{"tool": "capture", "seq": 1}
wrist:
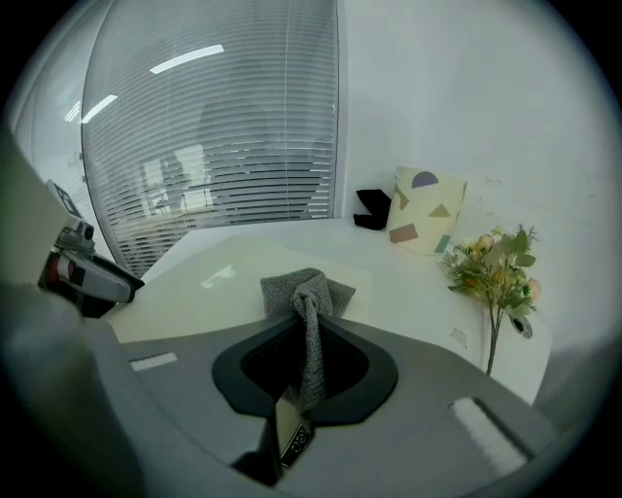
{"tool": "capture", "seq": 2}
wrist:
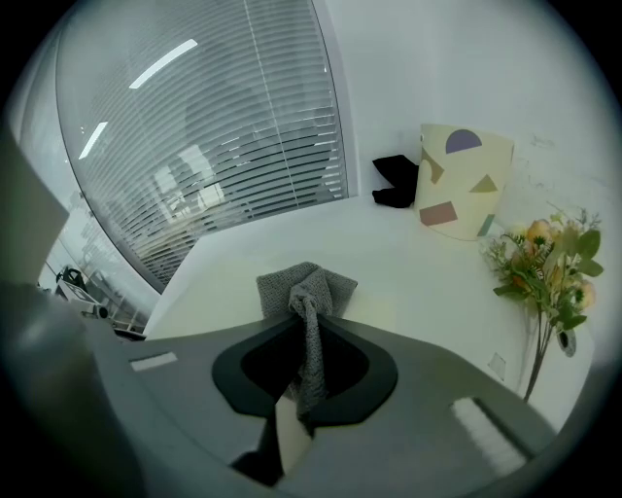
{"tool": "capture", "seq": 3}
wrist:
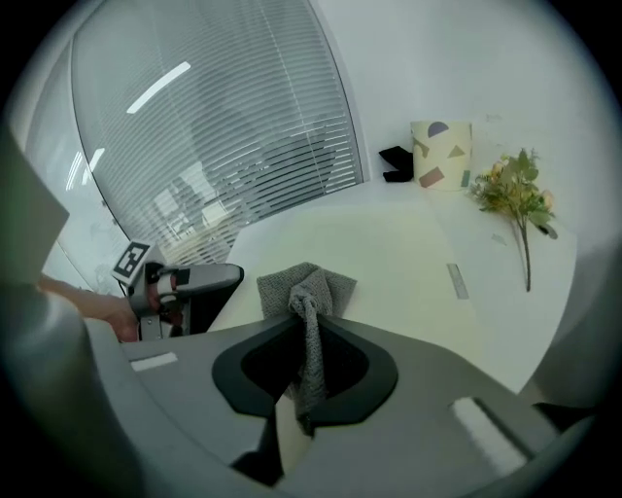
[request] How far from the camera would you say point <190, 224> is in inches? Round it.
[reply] 20 inches.
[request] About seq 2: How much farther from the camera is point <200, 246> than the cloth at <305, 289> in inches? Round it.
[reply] 10 inches.
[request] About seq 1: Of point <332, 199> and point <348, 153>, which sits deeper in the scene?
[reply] Point <332, 199>.
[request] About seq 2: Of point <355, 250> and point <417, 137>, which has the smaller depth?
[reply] Point <355, 250>.
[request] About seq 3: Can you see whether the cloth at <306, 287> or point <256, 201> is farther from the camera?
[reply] Point <256, 201>.
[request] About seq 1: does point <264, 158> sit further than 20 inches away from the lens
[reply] No.
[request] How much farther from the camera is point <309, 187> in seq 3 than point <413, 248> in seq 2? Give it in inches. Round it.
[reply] 12 inches.
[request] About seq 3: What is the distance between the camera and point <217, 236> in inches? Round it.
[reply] 22 inches.
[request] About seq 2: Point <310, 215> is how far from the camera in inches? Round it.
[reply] 15 inches.
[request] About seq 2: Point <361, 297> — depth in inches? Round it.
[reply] 7 inches.
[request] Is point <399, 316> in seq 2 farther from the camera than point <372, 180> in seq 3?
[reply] No.
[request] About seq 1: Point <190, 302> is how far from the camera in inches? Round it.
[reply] 7 inches.
